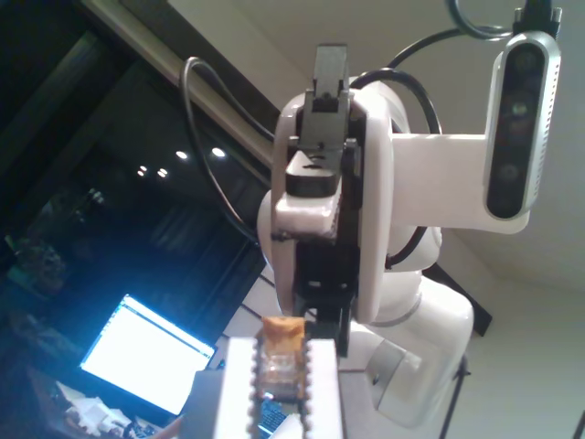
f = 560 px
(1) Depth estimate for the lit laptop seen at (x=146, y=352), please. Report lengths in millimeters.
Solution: 2150 mm from the camera.
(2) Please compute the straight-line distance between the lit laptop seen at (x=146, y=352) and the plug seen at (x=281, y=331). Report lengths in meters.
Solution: Around 2.145 m.
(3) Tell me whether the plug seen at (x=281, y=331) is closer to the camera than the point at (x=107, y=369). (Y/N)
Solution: Y
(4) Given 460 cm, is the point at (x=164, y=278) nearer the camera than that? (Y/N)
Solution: Y
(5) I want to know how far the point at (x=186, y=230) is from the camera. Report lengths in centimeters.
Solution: Somewhere near 334.3 cm.
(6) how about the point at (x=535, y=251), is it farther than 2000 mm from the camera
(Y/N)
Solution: Y
